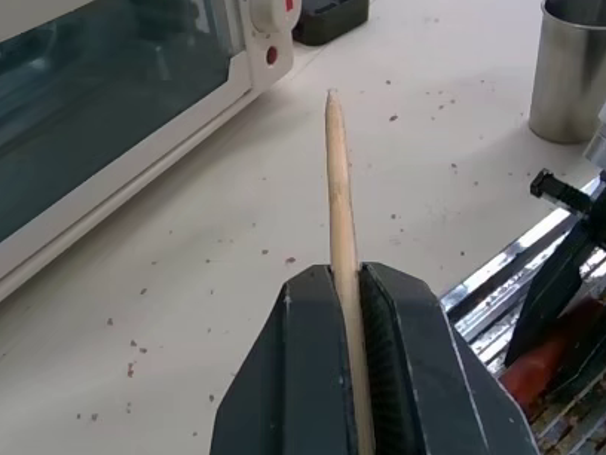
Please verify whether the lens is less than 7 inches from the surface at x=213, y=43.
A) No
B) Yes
A) No
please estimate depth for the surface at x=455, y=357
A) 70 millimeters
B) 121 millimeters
A) 70 millimeters
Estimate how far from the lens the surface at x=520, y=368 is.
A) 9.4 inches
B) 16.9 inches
A) 9.4 inches
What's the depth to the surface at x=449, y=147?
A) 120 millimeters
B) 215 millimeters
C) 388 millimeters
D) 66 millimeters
C) 388 millimeters
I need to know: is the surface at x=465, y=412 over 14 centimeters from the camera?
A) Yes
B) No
B) No
